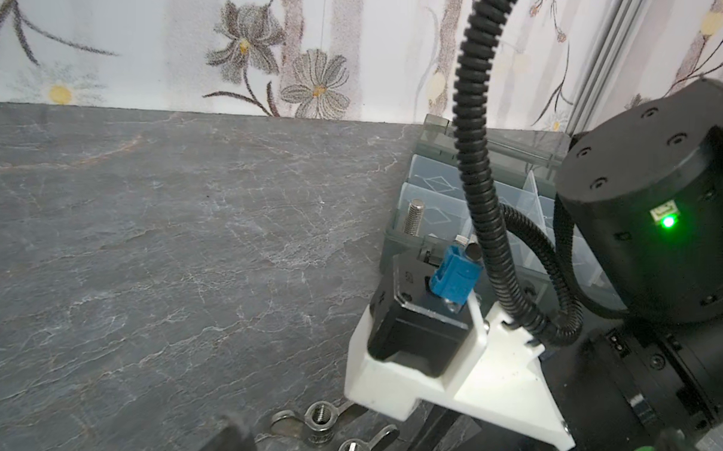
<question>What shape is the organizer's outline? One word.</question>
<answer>Rectangular</answer>
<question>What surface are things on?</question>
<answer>They are on a grey surface with a marble-like pattern.</answer>
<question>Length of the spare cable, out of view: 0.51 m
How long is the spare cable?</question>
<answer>0.51 m</answer>
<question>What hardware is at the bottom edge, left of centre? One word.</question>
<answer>Wingnuts</answer>
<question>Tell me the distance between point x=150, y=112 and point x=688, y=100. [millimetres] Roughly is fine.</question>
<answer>Roughly 522 millimetres.</answer>
